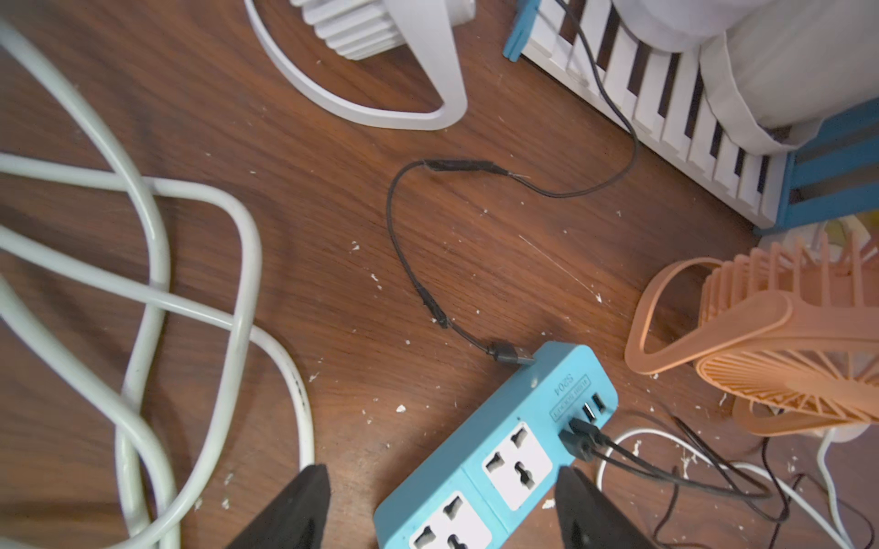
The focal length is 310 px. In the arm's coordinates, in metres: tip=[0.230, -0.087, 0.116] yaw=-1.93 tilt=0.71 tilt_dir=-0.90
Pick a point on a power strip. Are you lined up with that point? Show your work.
Power strip: at (468, 496)
Spot straight below the gripper: (374, 397)
Offset right in the image ≈ 0.044 m
Offset up in the image ≈ -0.046 m
Image right, in the arm's axes = (cos(yaw), sin(yaw)) = (cos(-1.93), sin(-1.93)) = (-0.352, -0.936)
Image up, in the arm's axes = (-sin(yaw), cos(yaw)) = (0.936, -0.352)
Move = offset right × image right + offset up × image up = 0.044 × (-0.352, -0.936) + (-0.046) × (0.936, -0.352) = (-0.059, -0.025) m
New position = tip + move = (0.230, -0.087) + (-0.059, -0.025) = (0.171, -0.112) m
Length of the move = √((-0.059)² + (-0.025)²) = 0.064 m
Lined up (within 0.02 m)? 0.064 ≥ 0.02, so no
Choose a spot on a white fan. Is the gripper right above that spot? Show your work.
White fan: at (361, 27)
Spot straight below the gripper: (374, 397)
Offset right in the image ≈ -0.021 m
Offset up in the image ≈ 0.169 m
Image right, in the arm's axes = (cos(yaw), sin(yaw)) = (cos(-1.93), sin(-1.93)) = (-0.352, -0.936)
Image up, in the arm's axes = (-sin(yaw), cos(yaw)) = (0.936, -0.352)
Move = offset right × image right + offset up × image up = -0.021 × (-0.352, -0.936) + 0.169 × (0.936, -0.352) = (0.166, -0.040) m
New position = tip + move = (0.230, -0.087) + (0.166, -0.040) = (0.396, -0.127) m
Length of the move = √(0.166² + (-0.040)²) = 0.171 m
Lined up (within 0.02 m)? 0.171 ≥ 0.02, so no
